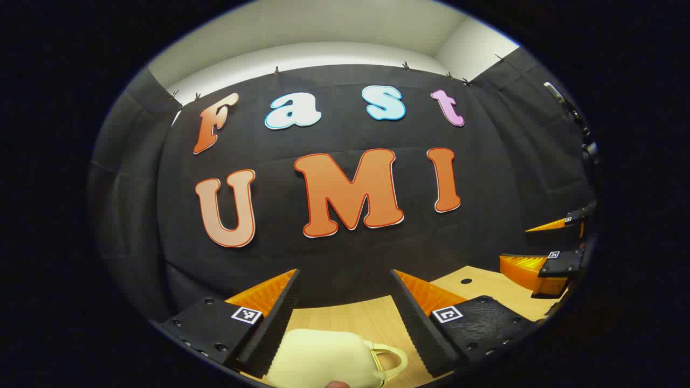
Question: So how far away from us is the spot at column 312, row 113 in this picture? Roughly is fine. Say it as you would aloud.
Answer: twenty-four inches

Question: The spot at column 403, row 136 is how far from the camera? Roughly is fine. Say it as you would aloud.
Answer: twenty-five inches

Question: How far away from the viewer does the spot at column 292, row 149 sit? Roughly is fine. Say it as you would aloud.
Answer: twenty-three inches

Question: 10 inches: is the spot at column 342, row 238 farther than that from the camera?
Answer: yes

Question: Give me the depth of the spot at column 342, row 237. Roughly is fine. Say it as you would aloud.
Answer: twenty-four inches

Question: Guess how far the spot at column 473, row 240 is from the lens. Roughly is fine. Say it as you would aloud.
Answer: twenty-six inches

